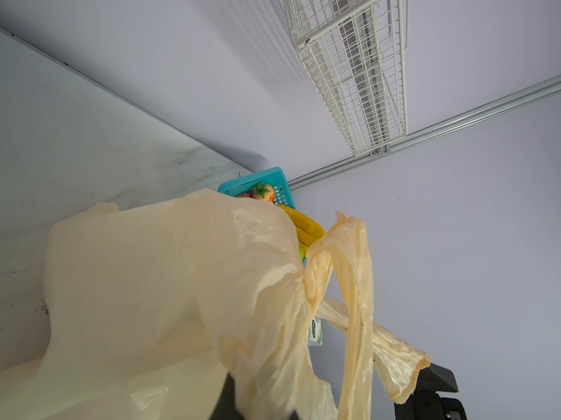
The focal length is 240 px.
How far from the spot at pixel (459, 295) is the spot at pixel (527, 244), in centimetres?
19.8
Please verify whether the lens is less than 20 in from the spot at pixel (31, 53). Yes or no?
Yes.
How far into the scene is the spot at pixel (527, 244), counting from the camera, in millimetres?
672
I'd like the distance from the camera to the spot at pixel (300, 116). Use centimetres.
58.8
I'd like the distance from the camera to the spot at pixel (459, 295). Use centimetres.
71.5
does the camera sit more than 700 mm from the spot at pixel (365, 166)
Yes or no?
Yes.
